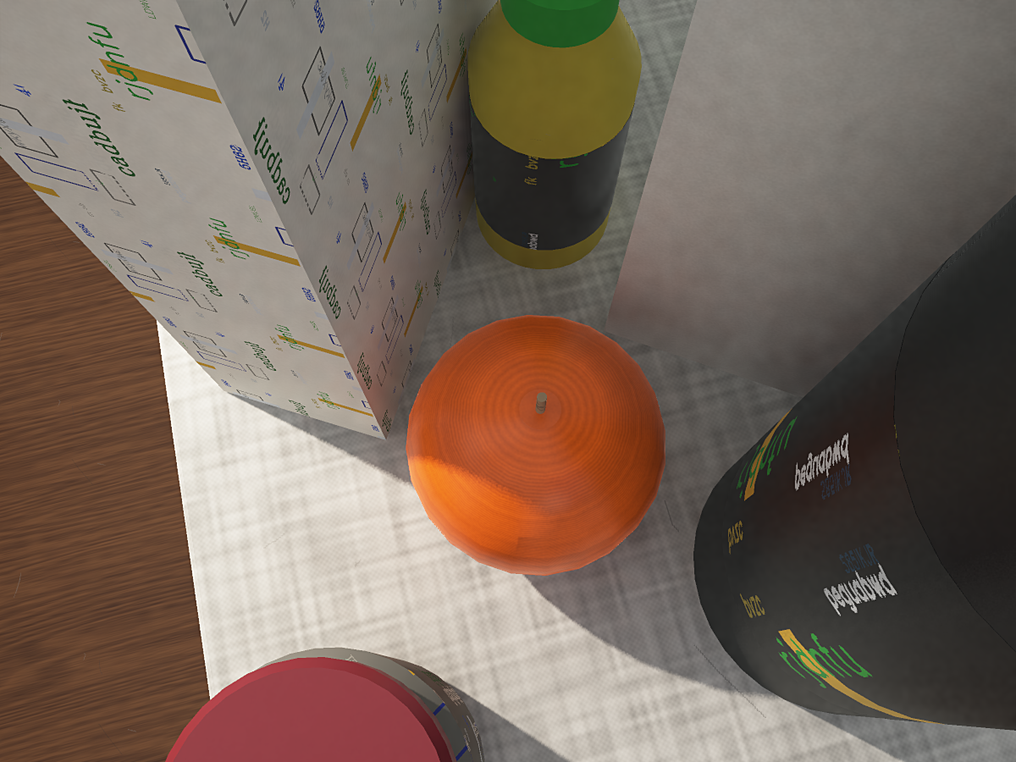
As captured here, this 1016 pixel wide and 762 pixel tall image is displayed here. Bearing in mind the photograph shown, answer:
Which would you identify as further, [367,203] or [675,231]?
[675,231]

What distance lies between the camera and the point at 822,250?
219mm

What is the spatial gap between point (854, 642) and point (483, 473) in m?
0.095

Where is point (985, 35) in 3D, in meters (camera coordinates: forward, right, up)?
(0.146, 0.078, 0.057)

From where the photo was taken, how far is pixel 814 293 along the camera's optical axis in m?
0.238

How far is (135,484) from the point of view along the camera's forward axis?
3.591ft

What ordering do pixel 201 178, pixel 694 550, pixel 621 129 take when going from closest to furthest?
pixel 201 178 < pixel 621 129 < pixel 694 550

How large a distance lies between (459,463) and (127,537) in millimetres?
968

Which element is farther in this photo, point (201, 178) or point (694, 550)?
point (694, 550)

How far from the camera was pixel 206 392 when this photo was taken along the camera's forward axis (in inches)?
11.90

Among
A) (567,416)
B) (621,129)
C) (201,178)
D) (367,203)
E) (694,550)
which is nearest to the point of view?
(201,178)

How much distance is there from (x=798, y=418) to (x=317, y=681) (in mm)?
116

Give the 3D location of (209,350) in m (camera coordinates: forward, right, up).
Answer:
(0.256, -0.086, 0.009)

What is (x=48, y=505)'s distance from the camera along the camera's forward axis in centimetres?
108.6

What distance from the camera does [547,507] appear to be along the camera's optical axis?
227 millimetres

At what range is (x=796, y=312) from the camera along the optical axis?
251 mm

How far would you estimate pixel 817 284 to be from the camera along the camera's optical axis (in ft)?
0.768

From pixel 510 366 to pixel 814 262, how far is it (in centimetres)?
8.1

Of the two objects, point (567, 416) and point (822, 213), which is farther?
point (567, 416)

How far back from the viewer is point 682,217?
22.7cm

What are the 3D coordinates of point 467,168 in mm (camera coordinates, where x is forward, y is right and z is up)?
(300, -14, 71)

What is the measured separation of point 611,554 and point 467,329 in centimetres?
9.1

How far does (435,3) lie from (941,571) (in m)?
0.162
